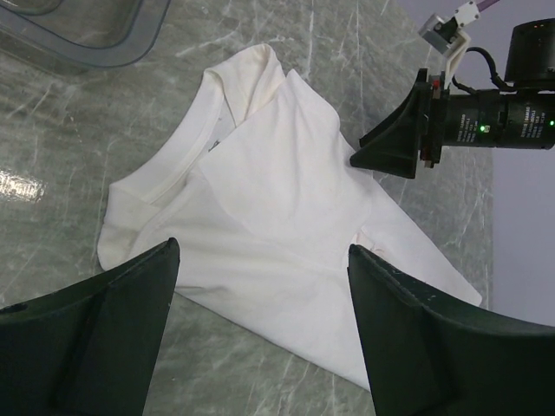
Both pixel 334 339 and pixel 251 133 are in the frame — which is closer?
pixel 251 133

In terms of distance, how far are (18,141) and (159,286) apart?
190 mm

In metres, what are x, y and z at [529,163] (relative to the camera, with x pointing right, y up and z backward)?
(0.603, 0.112, -0.799)

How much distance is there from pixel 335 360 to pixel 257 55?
14.56 inches

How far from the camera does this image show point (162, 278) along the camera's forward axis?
0.130 m

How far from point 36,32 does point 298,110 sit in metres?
0.282

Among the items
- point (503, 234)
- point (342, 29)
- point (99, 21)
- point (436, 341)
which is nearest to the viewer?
point (436, 341)

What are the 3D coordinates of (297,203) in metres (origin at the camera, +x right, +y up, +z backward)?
(0.024, 0.008, -0.395)

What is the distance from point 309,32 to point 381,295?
1.396ft

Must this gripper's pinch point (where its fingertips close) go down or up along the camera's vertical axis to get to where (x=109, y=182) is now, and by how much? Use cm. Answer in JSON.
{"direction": "up", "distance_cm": 4.0}

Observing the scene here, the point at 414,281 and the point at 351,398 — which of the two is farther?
the point at 351,398

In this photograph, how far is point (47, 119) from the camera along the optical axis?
247 mm

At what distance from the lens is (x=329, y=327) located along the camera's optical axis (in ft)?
1.345

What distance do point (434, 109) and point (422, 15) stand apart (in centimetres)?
40.4

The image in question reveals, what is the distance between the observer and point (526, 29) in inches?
12.65

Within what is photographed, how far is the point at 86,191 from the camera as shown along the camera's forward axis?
25.9 cm

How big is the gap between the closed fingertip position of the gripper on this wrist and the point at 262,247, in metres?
0.212

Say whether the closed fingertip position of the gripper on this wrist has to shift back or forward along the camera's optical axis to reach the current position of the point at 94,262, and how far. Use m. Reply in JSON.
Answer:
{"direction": "forward", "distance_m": 0.109}

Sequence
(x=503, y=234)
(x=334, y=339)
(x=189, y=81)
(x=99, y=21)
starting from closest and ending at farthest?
1. (x=99, y=21)
2. (x=189, y=81)
3. (x=334, y=339)
4. (x=503, y=234)

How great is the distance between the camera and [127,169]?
0.920ft

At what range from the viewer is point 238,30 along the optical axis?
0.367 meters

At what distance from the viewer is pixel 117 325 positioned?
0.308 feet

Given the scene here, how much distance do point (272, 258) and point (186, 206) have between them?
0.111m

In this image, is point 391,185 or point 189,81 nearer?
point 189,81

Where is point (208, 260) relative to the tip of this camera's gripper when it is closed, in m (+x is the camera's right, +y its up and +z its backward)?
(-0.058, -0.029, -0.169)

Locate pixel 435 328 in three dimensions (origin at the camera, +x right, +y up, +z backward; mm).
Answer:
(32, -24, -68)

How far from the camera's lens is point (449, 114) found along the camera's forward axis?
35.4 cm
